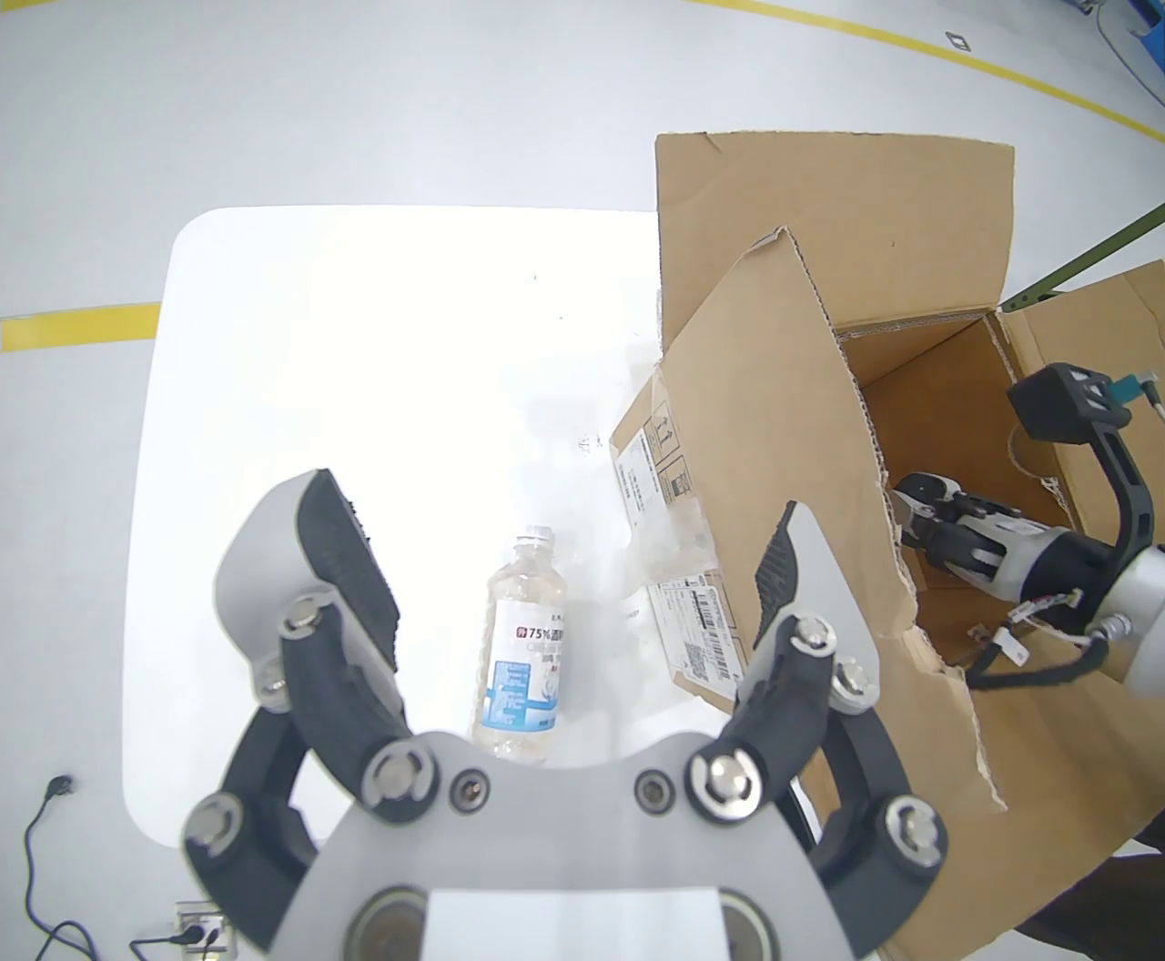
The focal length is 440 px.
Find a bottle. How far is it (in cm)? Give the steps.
Location: (515, 712)
Edge pixels: (484, 639), (561, 647)
Size in pixels = √((561 - 484)² + (647 - 639)²) = 77 px
Actual size ≈ 6.1 cm
Distance = focal length × actual size / size in pixels = 440 × 6.1 / 77 = 34.9 cm
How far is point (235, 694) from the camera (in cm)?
34.9
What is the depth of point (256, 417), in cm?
40.1
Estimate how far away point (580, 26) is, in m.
0.581
